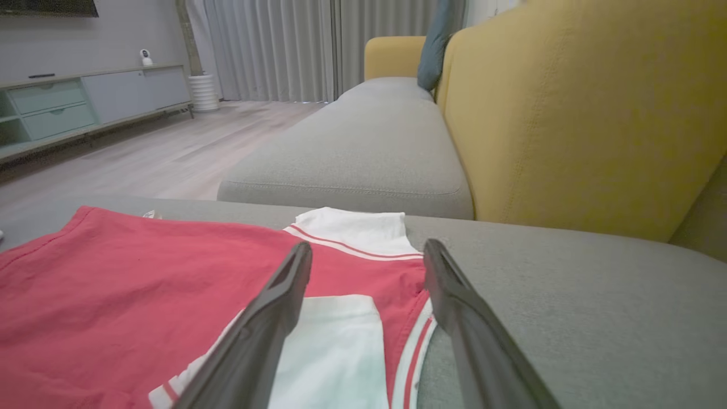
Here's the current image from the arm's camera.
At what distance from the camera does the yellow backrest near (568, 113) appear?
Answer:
37.5 cm
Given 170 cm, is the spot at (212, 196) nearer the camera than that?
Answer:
Yes
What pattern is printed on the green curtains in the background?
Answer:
The curtains are grey and appear plain.
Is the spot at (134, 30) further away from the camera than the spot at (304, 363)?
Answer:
Yes
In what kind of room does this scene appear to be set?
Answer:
It appears to be a living room.
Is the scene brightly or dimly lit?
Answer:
It is brightly lit.
